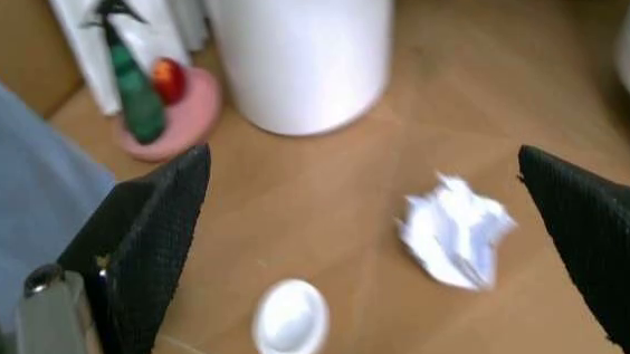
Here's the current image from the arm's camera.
The real width of the paper is roughly 0.124m.
The camera sees the red apple at a depth of 0.762m.
